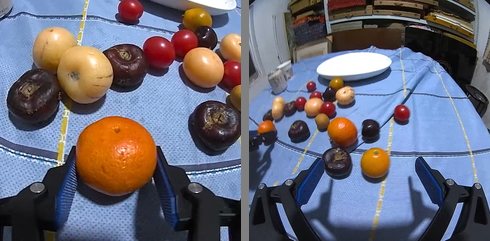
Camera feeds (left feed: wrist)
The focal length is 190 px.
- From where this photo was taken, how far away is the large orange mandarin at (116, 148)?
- 3.6 in
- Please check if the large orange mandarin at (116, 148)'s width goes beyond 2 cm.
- yep
